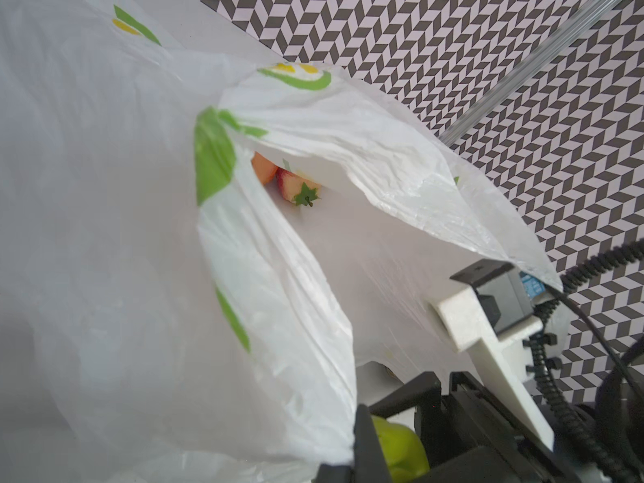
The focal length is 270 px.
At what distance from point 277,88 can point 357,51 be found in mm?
605

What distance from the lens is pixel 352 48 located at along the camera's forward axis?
59.9 centimetres

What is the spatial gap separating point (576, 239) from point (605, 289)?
11.0 centimetres

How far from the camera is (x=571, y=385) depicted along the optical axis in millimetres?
529

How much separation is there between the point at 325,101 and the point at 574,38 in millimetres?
843

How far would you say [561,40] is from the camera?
623 mm

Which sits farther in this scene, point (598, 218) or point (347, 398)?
point (598, 218)

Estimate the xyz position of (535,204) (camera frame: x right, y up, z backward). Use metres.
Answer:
(0.528, 0.085, -0.660)

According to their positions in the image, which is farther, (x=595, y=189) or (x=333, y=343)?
(x=595, y=189)

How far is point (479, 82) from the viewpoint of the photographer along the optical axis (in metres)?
0.717

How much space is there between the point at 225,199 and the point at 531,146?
0.841 m

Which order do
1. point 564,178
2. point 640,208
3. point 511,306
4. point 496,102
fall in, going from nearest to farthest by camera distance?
point 511,306 → point 640,208 → point 564,178 → point 496,102

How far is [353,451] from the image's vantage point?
0.225ft

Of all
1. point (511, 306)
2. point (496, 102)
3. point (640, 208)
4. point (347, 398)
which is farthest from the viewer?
point (496, 102)

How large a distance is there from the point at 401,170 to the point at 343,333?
0.070 metres

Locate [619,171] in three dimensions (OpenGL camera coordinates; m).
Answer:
(0.608, 0.135, -0.541)

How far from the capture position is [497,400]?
14.0 centimetres

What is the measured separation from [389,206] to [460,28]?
2.305ft

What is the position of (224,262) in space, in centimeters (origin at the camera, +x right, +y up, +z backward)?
(-2.4, -0.5, -6.9)

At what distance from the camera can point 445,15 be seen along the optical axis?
1.906ft

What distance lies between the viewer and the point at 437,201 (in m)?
0.123

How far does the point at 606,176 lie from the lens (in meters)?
0.558
